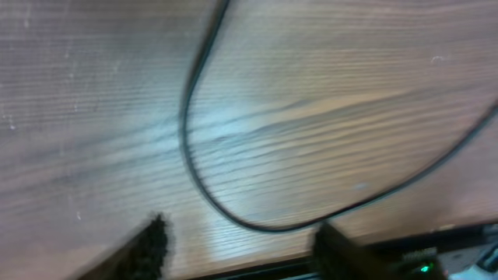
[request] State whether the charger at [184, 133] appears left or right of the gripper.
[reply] left
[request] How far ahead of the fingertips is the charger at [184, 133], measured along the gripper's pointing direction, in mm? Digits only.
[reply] 78
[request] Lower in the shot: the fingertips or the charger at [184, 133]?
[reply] the fingertips
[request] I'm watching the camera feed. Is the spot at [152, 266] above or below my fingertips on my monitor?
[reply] below
